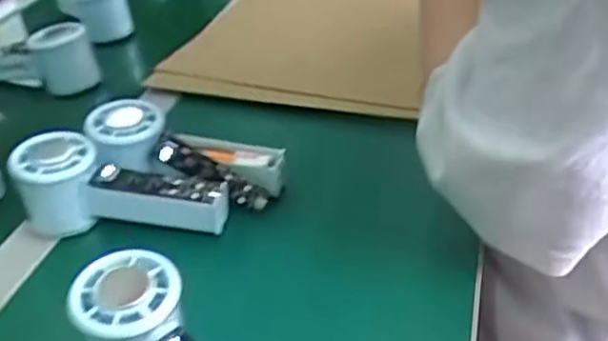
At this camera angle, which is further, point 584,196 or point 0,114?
point 0,114

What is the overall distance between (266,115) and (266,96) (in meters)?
0.02

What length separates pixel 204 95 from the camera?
614 millimetres

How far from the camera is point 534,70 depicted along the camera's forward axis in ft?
1.09

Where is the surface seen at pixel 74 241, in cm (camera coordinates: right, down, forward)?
(-17.1, 5.3, 48.2)

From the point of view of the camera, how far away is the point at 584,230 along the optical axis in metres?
0.37

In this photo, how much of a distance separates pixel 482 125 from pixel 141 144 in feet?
0.81

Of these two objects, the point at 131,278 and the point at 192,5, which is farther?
the point at 192,5

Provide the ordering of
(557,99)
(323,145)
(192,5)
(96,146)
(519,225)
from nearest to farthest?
(557,99) → (519,225) → (96,146) → (323,145) → (192,5)

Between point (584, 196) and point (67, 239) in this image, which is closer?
point (584, 196)

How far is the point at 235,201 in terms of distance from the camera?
478 millimetres

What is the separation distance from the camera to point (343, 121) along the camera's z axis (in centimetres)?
56.1

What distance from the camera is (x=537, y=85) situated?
0.34m

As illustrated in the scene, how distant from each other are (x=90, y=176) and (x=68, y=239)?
0.184ft

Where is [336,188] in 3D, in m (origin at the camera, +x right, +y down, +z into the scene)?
(0.026, 0.014, 0.506)

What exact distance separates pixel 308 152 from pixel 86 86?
11.18 inches

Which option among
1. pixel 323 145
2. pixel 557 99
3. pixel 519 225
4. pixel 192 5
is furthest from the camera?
pixel 192 5

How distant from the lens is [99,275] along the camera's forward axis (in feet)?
1.16

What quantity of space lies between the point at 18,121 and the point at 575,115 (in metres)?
0.59

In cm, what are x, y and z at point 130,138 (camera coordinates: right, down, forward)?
(-12.8, -2.3, 47.4)

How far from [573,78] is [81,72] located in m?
0.49

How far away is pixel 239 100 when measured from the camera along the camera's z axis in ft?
1.98

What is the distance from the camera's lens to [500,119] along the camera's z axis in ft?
1.16
